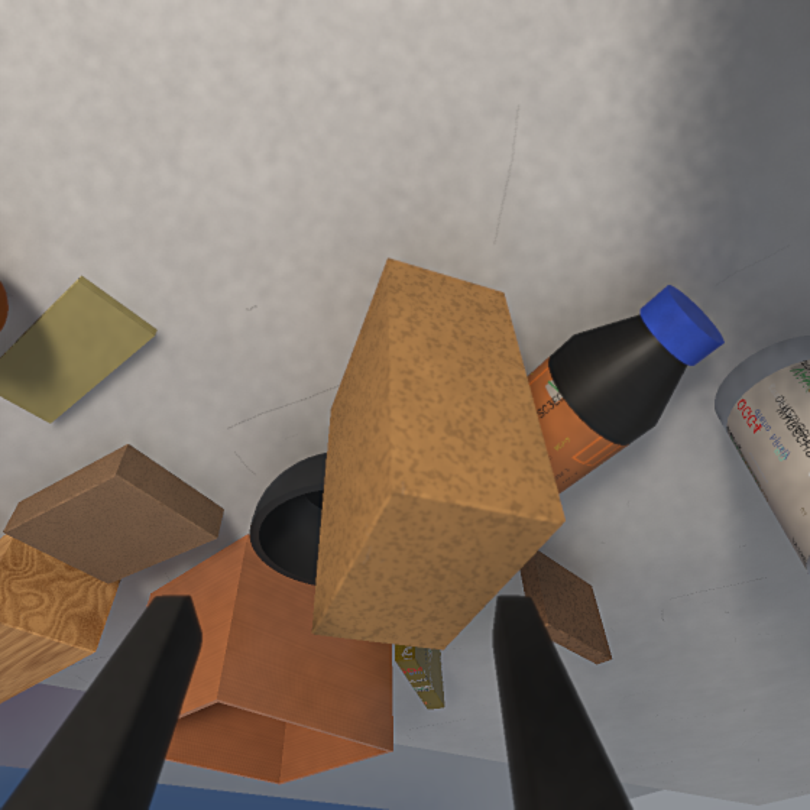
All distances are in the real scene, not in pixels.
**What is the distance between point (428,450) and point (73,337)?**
17.4 centimeters

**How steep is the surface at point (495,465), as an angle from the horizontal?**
90°

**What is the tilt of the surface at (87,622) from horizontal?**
90°

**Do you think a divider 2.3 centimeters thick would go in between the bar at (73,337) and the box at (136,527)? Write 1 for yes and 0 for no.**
1

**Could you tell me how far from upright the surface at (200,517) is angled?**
1°

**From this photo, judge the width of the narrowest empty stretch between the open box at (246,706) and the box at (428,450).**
12.4 centimeters

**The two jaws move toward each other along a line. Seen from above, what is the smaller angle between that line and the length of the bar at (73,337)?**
38°

